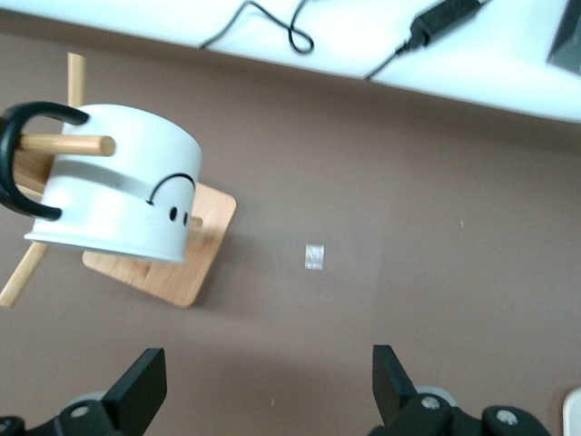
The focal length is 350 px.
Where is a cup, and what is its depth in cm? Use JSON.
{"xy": [123, 203], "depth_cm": 20.0}
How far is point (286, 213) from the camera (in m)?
0.496
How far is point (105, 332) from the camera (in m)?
0.456
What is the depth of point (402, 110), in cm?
53.1
